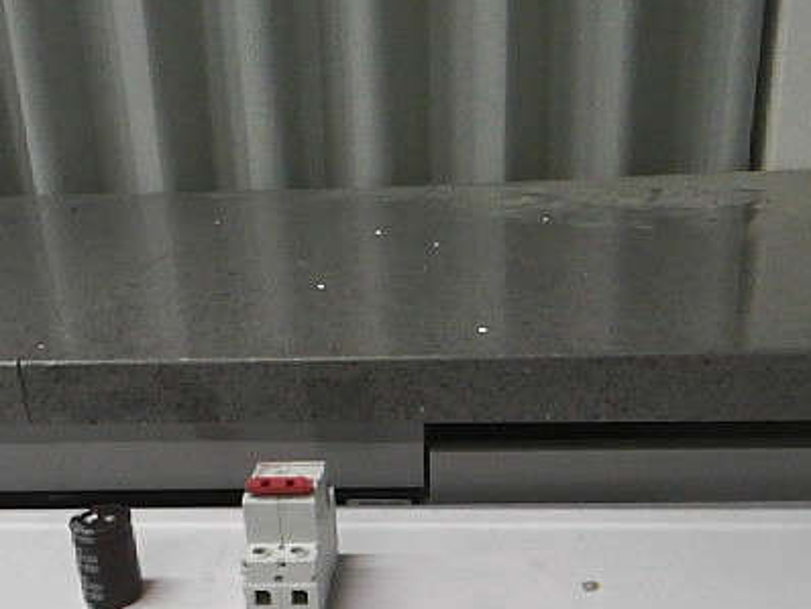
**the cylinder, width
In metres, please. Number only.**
0.027

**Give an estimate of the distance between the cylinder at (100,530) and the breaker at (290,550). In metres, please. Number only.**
0.098

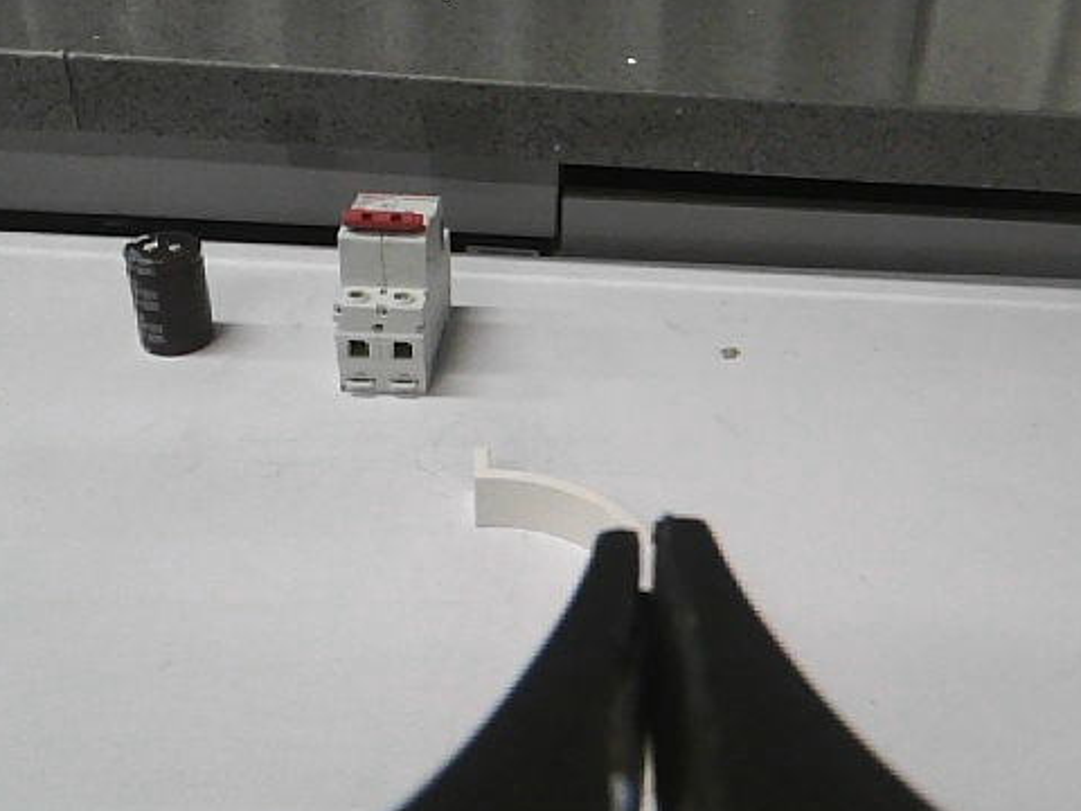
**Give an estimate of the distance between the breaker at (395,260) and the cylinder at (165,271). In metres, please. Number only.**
0.098

